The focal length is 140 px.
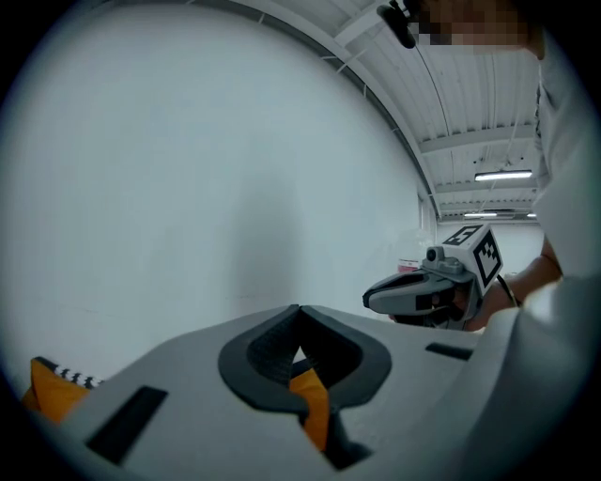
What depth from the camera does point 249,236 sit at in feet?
1.487

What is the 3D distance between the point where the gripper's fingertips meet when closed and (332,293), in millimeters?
639

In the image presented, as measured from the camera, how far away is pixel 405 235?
0.969 m

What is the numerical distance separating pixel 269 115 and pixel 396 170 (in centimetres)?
154.3

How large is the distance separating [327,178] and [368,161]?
1.851ft

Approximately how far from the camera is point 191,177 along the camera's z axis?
34.6 centimetres

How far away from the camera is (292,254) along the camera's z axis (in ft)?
1.796

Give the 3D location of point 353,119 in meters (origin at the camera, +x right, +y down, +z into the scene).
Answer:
(0.435, -0.933, 0.866)

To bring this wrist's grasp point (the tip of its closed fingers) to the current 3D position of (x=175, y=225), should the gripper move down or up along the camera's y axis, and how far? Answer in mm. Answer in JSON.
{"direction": "up", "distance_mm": 91}

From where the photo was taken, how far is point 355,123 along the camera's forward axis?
2.867 feet

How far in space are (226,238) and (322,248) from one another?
406 mm

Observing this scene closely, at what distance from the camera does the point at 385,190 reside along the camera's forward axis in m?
1.092

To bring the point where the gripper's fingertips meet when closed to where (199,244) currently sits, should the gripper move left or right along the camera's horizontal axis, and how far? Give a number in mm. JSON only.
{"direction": "left", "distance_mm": 295}

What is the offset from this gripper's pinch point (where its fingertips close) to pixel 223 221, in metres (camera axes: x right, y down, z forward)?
(-0.238, -0.109, 0.295)

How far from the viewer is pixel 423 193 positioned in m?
2.765

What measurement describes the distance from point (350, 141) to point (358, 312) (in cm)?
115.2

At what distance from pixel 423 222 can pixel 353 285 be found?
388.4cm

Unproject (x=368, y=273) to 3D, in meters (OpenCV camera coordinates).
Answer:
(0.485, 0.237, 0.895)

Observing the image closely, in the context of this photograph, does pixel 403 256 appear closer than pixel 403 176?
Yes

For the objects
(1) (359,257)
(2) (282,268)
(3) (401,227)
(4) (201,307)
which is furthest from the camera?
(3) (401,227)

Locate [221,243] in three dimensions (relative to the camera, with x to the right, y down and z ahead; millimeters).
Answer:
(-234, 14, 402)

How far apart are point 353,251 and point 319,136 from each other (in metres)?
0.660

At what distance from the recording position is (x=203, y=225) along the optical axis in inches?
14.66

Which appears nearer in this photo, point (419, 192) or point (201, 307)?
point (201, 307)

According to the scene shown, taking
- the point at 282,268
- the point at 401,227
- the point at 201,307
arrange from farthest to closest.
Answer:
1. the point at 401,227
2. the point at 282,268
3. the point at 201,307

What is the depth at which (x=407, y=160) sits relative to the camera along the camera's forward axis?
1733mm

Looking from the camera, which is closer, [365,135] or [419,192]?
[365,135]
